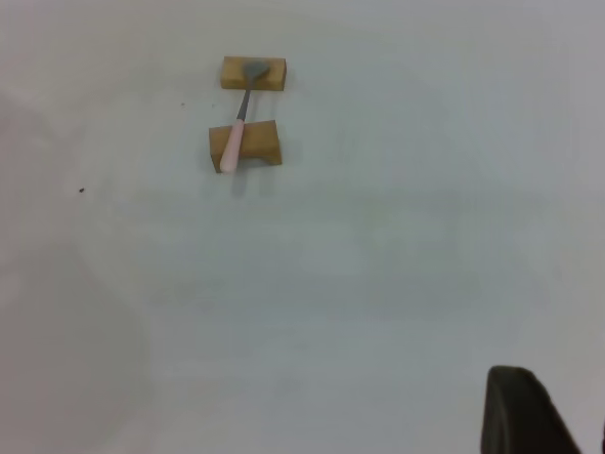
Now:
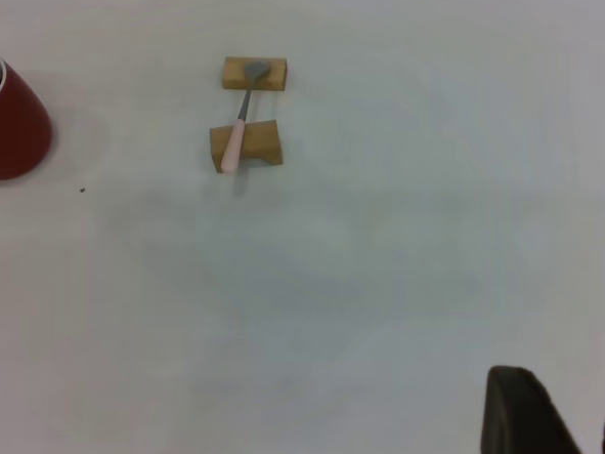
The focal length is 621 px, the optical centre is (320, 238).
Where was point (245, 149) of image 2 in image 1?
[244, 149]
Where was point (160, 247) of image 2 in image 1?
[158, 247]
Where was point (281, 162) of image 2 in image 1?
[279, 162]
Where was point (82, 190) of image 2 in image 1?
[81, 190]
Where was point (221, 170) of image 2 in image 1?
[220, 170]
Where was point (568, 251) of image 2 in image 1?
[568, 251]
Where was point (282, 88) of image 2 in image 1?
[281, 88]
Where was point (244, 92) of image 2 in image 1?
[243, 92]
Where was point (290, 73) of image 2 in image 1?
[289, 73]
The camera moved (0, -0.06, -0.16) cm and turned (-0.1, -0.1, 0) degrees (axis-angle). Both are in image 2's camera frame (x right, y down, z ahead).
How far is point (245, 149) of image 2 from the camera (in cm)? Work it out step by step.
Same point in image 1: (244, 149)
Lens distortion: small
With the camera's turn undone = (244, 149) rotated by (0.1, 0.1, 0) degrees = (245, 148)
Parallax in y = 148 - 149 = -1 px, too small to triangulate
Estimated depth ≈ 56.0 cm
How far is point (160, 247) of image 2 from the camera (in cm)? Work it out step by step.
Same point in image 1: (158, 247)
Lens distortion: small
With the camera's turn undone = (158, 247) rotated by (0.1, 0.1, 0) degrees = (159, 246)
Parallax in x = 159 - 160 = -1 px, too small to triangulate
Estimated depth ≈ 53.8 cm
